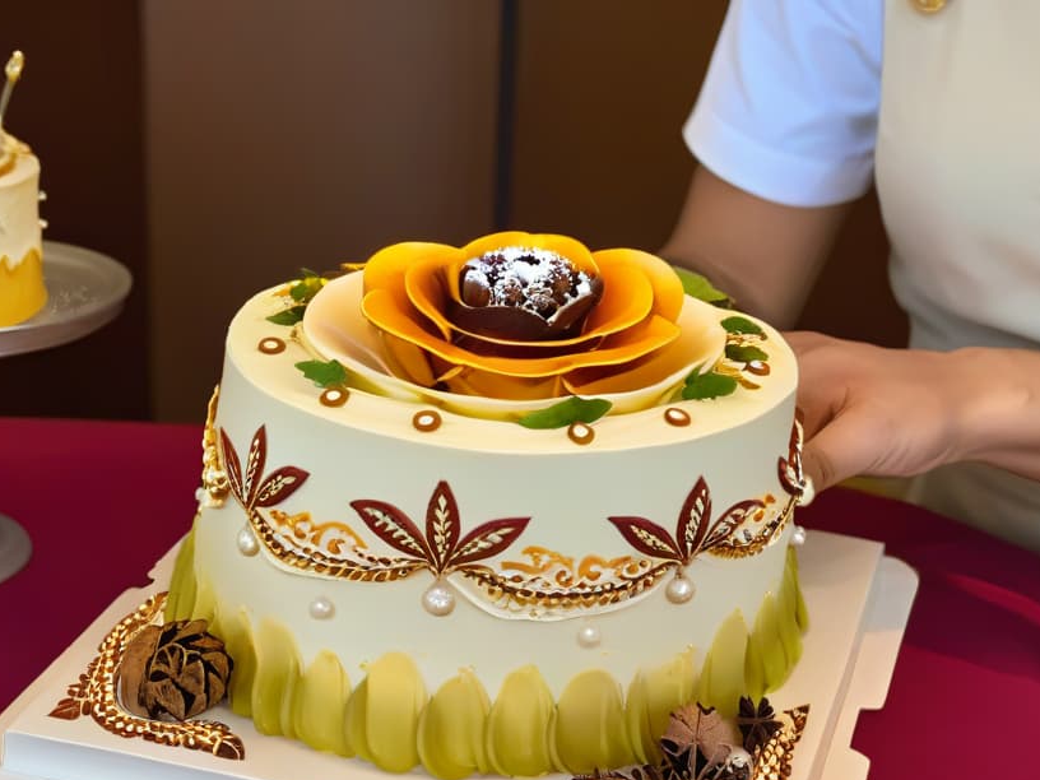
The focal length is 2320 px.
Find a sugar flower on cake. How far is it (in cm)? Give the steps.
Pixel: (523, 321)
Opposite edges: (315, 321), (723, 333)
Span in the image = √((723 - 315)² + (333 - 321)²) = 408 px
Real span ≈ 14.6 cm
Depth = focal length × real span / span in the image = 2320 × 14.6 / 408 = 83.0 cm
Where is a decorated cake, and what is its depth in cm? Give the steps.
Pixel: (497, 509)
Opposite edges: (184, 541), (799, 483)
Span in the image = √((799 - 184)² + (541 - 483)²) = 618 px
Real span ≈ 21.8 cm
Depth = focal length × real span / span in the image = 2320 × 21.8 / 618 = 81.8 cm
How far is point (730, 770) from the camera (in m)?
0.809
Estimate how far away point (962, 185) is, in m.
1.017
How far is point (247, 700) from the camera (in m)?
0.847
